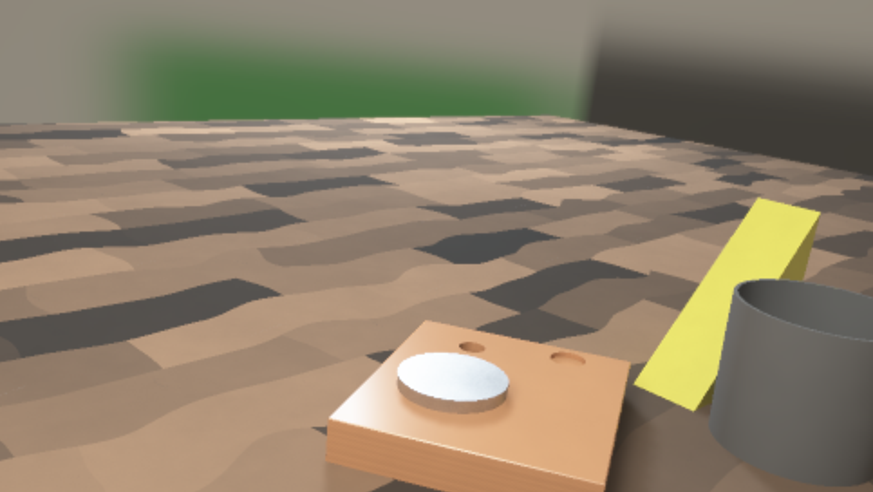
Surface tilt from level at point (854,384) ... 88°
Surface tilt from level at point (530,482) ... 90°
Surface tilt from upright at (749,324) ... 1°
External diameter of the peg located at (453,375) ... 5cm
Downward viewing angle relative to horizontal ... 15°
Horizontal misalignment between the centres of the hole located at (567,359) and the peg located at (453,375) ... 8cm
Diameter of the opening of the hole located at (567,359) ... 2cm
